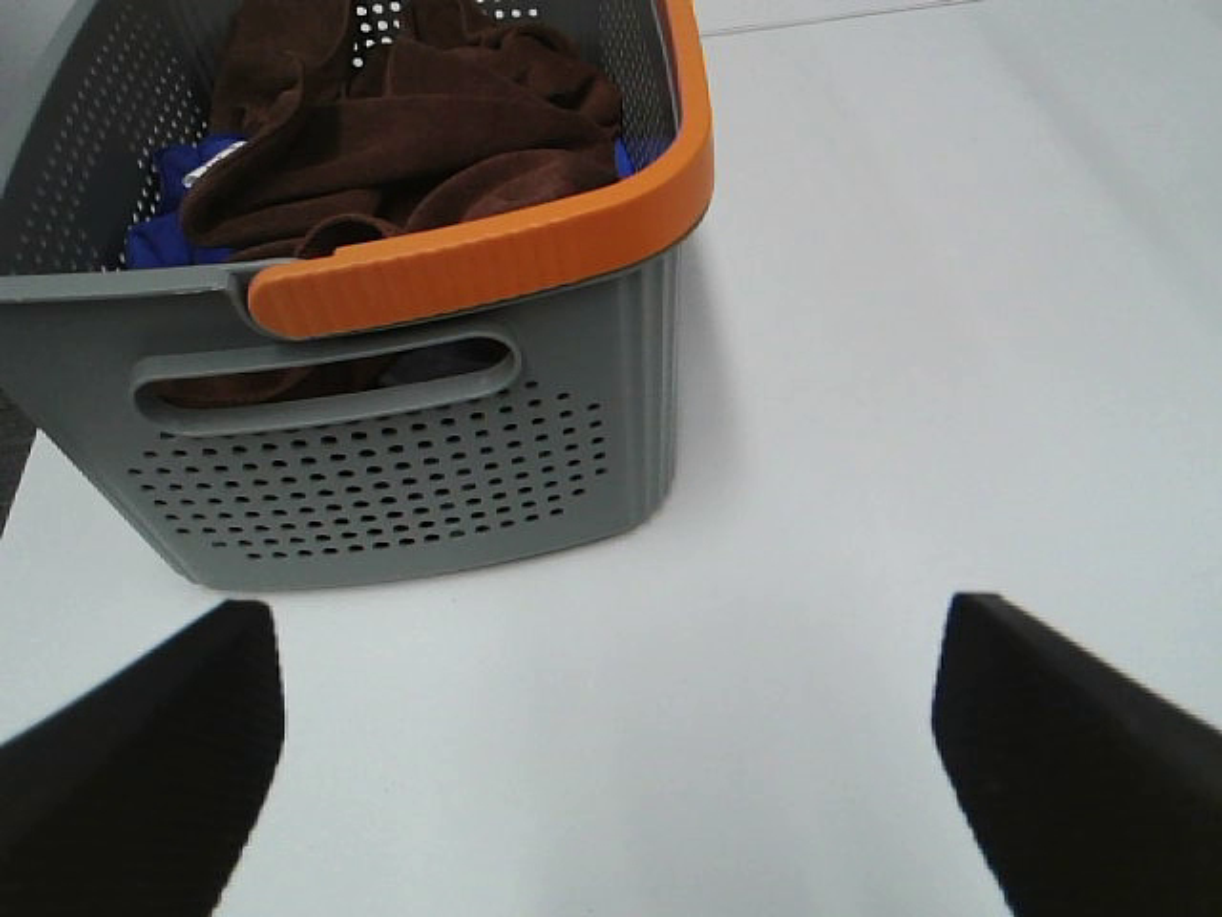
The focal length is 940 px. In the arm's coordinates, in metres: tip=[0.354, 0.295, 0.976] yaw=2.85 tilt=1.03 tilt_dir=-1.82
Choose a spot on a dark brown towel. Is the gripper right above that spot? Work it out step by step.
Dark brown towel: at (411, 134)
Going straight down, the gripper lands: below the picture
Offset right in the picture ≈ -0.095 m
Offset up in the picture ≈ 0.314 m
Picture right, in the arm's axes = (cos(yaw), sin(yaw)) = (cos(2.85), sin(2.85)) = (-0.958, 0.287)
Picture up, in the arm's axes = (-sin(yaw), cos(yaw)) = (-0.287, -0.958)
Move = offset right · picture right + offset up · picture up = -0.095 · (-0.958, 0.287) + 0.314 · (-0.287, -0.958) = (0.001, -0.328) m
Goal = tip + move = (0.354, 0.295) + (0.001, -0.328) = (0.355, -0.033) m
Distance to move = √(0.001² + (-0.328)²) = 0.328 m
Lined up (within 0.02 m)? 0.328 ≥ 0.02, so no
